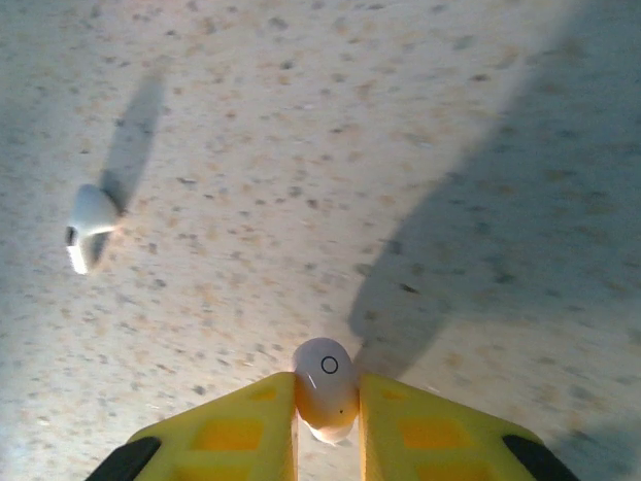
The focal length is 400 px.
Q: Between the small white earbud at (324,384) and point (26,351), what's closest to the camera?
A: the small white earbud at (324,384)
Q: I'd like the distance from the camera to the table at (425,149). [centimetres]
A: 9.0 centimetres
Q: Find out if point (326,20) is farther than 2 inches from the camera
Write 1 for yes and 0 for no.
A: 1
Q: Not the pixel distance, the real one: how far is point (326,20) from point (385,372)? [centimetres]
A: 8.7 centimetres
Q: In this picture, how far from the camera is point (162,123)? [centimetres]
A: 12.2 centimetres
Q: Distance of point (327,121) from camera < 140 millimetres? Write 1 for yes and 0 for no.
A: 1
